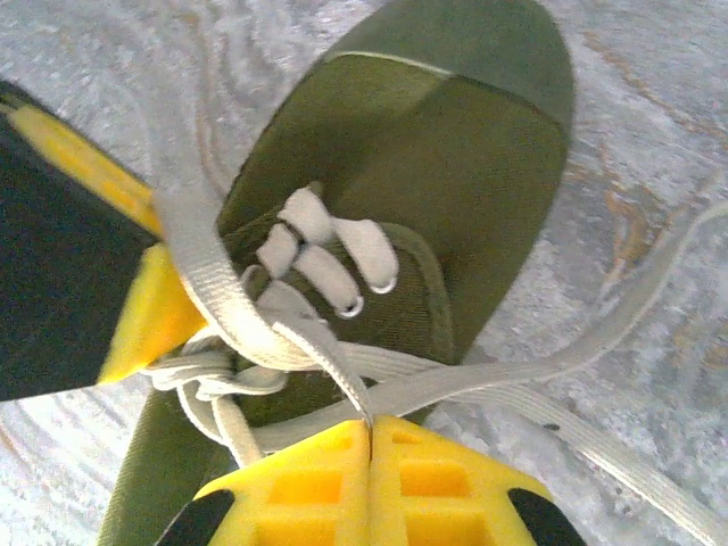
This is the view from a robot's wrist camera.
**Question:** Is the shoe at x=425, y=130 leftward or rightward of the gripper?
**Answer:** right

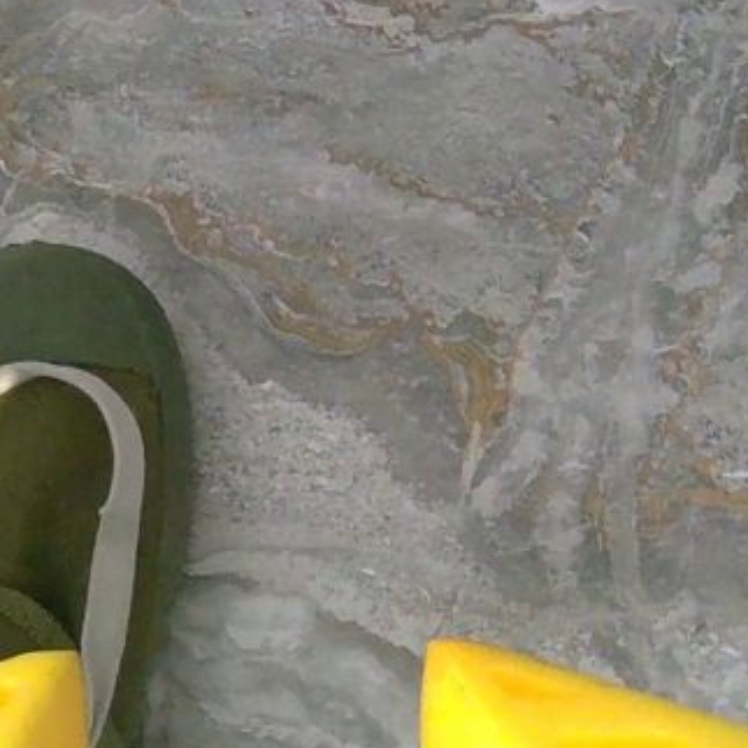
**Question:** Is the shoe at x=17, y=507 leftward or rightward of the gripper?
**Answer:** left

